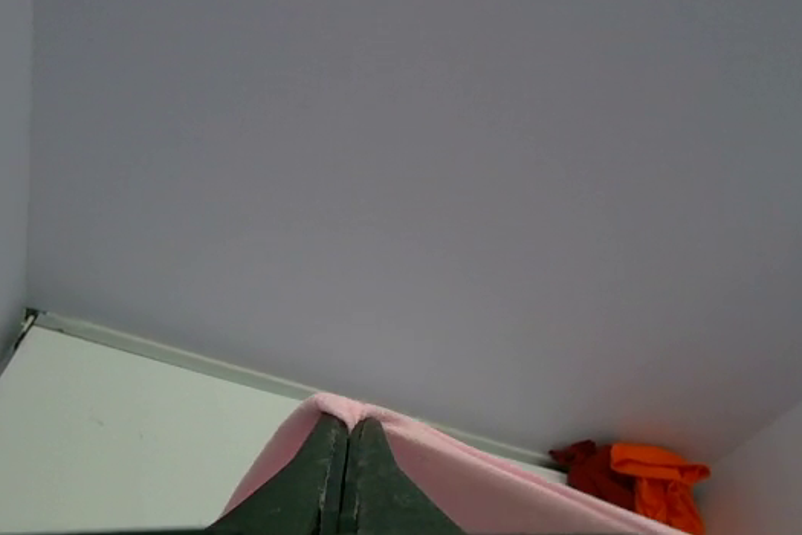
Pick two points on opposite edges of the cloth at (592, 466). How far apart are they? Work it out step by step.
Physical size ≈ 14.4 cm
Edges: (554, 451), (634, 484)
Size in the image = √((634 − 554)² + (484 − 451)²) = 87 px
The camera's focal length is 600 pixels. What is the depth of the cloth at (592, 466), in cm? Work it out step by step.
Distance = focal length × physical size / size in the image = 600 × 14.4 / 87 = 99.3 cm
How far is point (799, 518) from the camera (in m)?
0.923
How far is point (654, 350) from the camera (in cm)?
89.4
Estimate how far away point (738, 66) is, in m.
0.603
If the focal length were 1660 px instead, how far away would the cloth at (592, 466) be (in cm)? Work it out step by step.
Distance = focal length × physical size / size in the image = 1660 × 14.4 / 87 = 274.8 cm
